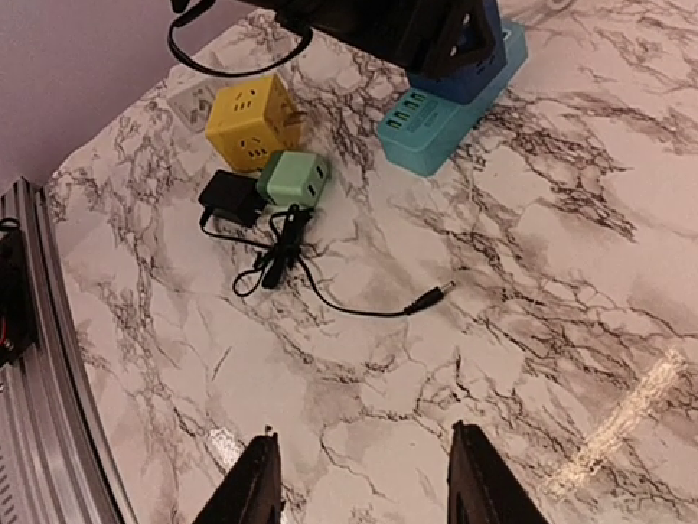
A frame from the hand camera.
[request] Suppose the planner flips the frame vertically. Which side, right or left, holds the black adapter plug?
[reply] left
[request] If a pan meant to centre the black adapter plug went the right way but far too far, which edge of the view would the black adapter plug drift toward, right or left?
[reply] right
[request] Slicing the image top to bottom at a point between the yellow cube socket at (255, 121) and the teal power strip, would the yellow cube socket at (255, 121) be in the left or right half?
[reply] left
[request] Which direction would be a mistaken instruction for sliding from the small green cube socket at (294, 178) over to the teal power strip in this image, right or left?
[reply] left
